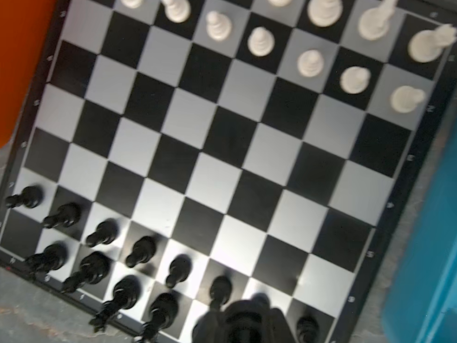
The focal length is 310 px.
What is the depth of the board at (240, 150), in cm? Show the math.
Actual size ~ 27.4 cm
Edges: (37, 70), (400, 214)
Size in pixels = sqrt((400 - 37)**2 + (214 - 70)**2) = 391 px
Depth = focal length * actual size / size in pixels = 310 * 27.4 / 391 = 21.7 cm
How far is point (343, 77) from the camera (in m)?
0.20
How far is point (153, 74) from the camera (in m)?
0.22
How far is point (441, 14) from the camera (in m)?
0.20
